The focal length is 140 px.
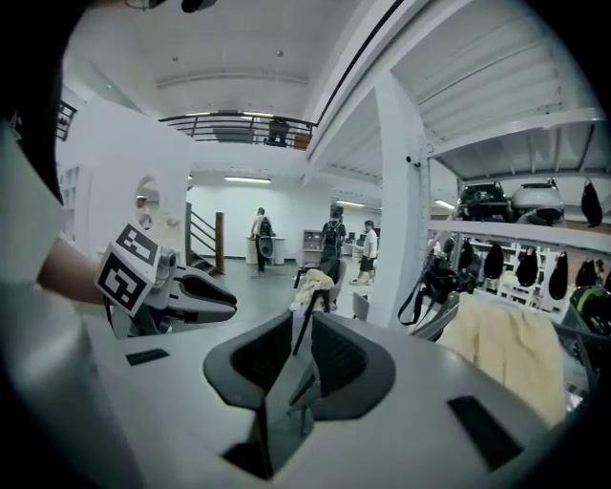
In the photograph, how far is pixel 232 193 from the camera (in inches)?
152.80

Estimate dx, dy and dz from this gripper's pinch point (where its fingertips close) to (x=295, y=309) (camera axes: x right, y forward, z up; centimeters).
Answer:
(-6.7, 93.9, -47.8)

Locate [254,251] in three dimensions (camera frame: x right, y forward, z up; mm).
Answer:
(-1349, 3727, -292)

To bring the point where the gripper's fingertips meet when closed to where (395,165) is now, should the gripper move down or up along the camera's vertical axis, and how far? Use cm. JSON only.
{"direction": "up", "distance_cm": 52.9}

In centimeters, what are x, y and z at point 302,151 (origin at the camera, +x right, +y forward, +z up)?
(-6.7, 301.8, 205.3)

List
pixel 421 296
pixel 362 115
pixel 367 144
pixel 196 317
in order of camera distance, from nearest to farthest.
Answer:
pixel 196 317, pixel 421 296, pixel 362 115, pixel 367 144

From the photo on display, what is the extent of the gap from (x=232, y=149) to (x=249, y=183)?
4.169ft

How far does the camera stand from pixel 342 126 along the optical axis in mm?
1505

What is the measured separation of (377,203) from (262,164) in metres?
4.306

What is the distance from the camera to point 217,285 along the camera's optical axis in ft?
0.726

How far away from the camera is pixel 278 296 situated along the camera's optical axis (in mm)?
2161

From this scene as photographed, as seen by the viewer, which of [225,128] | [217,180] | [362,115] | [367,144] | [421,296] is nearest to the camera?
[421,296]

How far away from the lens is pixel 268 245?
10.415 ft

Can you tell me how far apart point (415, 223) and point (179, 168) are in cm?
228.1

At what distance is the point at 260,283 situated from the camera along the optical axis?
2609mm

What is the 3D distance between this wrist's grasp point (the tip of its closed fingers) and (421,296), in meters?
0.917

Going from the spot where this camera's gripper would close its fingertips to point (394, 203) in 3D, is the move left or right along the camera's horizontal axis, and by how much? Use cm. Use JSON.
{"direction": "right", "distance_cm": 56.3}

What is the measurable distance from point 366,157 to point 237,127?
2971 millimetres

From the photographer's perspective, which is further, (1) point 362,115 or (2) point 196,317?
(1) point 362,115

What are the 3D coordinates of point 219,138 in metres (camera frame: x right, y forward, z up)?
(-2.052, 2.732, 2.431)

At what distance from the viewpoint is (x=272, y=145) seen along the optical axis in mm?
3090

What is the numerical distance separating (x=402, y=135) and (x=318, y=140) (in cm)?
203.4

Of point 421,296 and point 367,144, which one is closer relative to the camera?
point 421,296

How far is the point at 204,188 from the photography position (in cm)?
364.6

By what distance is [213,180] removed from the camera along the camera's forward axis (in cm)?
369.1

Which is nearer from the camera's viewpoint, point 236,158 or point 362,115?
point 362,115

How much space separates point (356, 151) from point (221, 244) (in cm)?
330.7
